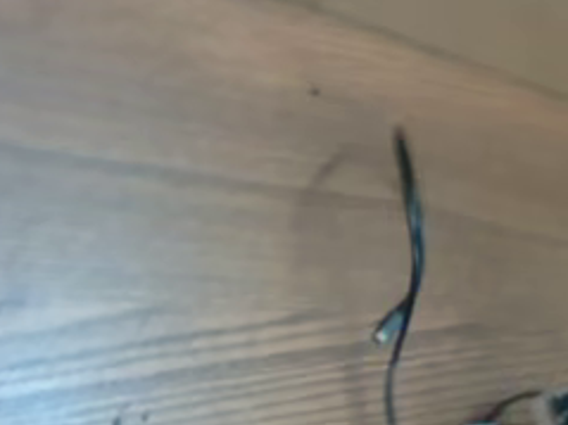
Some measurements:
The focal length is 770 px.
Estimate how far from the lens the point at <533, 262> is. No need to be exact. Somewhere near 68 cm.
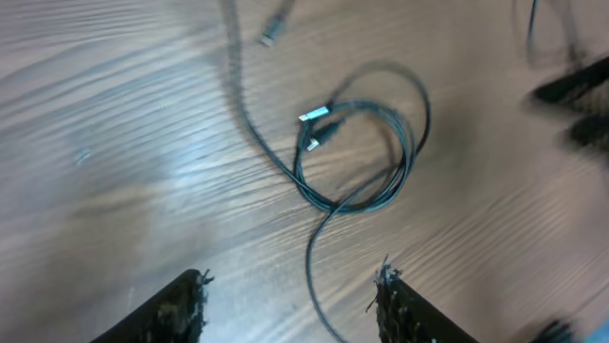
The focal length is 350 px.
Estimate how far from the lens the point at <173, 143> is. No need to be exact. Somewhere near 30 cm.
